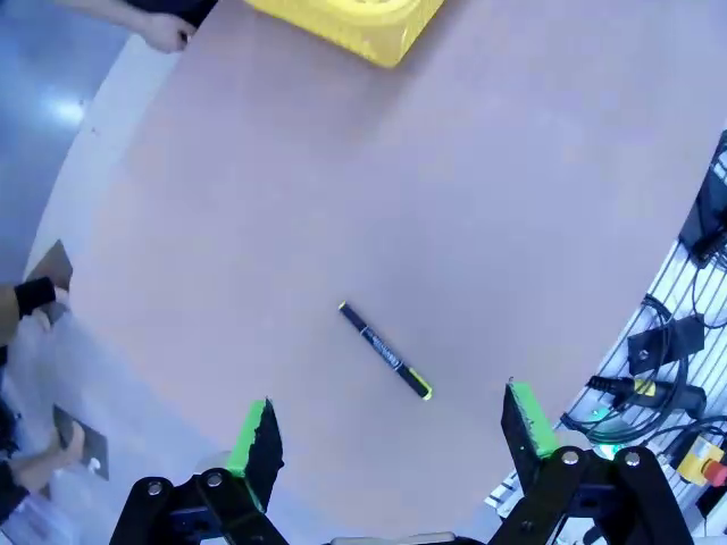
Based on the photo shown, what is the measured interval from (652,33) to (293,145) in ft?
1.47

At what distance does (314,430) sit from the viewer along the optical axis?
44.1cm

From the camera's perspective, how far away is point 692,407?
0.48 m

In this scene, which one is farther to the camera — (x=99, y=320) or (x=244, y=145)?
(x=99, y=320)

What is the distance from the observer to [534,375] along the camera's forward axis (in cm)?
40.3

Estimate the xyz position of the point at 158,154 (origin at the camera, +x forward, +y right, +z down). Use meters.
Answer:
(0.428, -0.238, -0.142)

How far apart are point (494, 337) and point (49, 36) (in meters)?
2.42

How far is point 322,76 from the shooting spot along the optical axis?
1.297ft

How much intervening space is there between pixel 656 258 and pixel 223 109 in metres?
0.51

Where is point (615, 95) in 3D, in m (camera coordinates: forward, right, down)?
(0.357, 0.275, -0.195)

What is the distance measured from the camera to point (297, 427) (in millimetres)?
444

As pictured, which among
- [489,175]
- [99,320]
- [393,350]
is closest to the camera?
[489,175]

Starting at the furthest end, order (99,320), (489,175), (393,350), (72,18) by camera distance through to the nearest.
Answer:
1. (72,18)
2. (99,320)
3. (393,350)
4. (489,175)

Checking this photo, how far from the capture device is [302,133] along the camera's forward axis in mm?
405

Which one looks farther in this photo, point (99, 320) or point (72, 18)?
point (72, 18)

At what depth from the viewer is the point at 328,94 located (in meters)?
0.40

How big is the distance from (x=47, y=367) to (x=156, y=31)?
1.79 meters

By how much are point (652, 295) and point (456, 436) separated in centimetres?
37.5

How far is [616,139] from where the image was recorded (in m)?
0.36

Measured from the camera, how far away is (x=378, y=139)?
0.40 m

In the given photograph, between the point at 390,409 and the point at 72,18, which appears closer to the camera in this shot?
the point at 390,409

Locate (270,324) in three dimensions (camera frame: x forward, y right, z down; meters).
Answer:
(0.433, -0.098, 0.052)

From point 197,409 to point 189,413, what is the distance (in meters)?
0.02
